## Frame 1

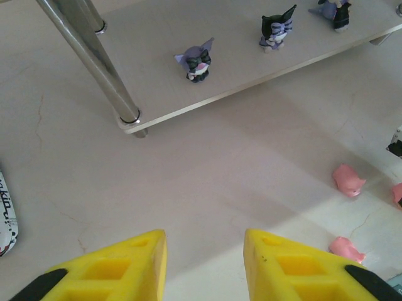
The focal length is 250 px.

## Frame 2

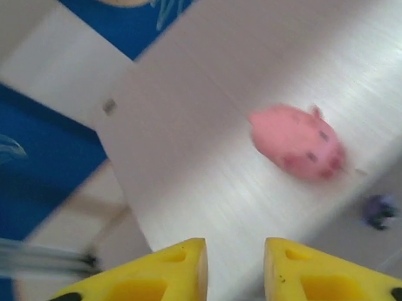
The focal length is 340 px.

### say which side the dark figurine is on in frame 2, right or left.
right

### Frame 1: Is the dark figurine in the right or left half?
right

